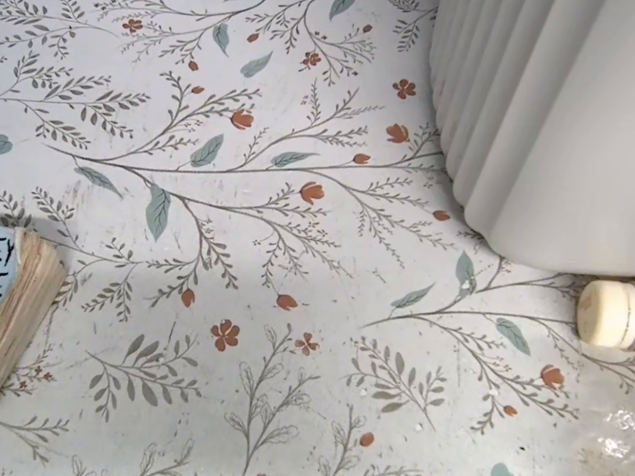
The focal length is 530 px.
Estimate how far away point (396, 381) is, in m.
0.280
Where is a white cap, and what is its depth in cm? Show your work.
Location: (611, 300)
Opposite edges: (605, 346), (612, 281)
Apparent span = sqrt((612 - 605)**2 + (346 - 281)**2) = 65 px
Physical span ~ 3.1 cm
Depth = focal length * physical span / apparent span = 530 * 3.1 / 65 = 25.3 cm
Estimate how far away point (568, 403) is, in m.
0.271
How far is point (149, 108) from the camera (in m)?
0.374
